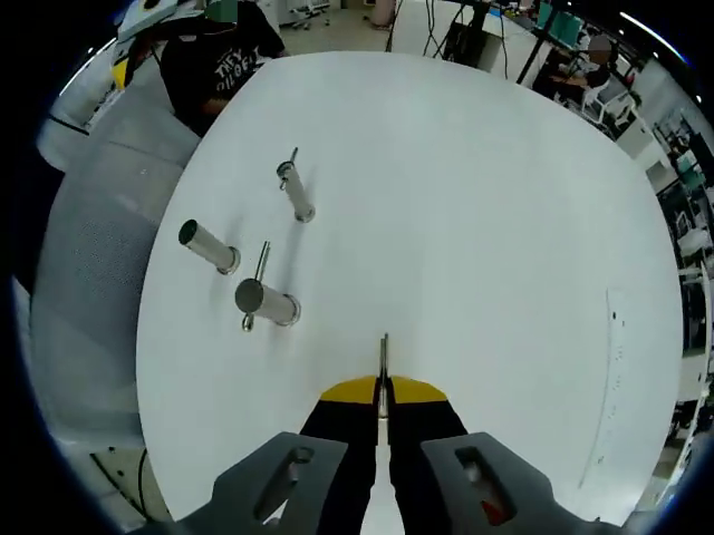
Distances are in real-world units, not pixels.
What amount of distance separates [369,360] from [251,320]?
0.093 metres

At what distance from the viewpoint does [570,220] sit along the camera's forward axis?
0.704ft

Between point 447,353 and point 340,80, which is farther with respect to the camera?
point 340,80

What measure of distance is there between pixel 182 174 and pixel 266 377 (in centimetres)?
27.9

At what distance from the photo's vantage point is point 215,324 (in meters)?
0.172

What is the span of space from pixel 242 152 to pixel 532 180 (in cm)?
35.4

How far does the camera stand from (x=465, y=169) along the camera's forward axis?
0.222 metres

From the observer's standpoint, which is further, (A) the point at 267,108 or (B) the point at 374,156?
(A) the point at 267,108

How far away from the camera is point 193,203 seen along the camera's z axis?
8.11 inches

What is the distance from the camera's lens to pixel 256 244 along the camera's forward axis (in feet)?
0.634

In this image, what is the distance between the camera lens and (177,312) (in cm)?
17.3

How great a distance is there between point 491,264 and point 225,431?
0.933ft

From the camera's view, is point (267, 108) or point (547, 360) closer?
point (547, 360)

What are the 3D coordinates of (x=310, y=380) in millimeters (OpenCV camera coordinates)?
(-46, 82, 165)

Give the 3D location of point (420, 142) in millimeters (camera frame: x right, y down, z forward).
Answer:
(55, -146, 231)

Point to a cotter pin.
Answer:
(382, 354)

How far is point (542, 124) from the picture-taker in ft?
0.885

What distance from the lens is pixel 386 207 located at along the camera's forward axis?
205 mm
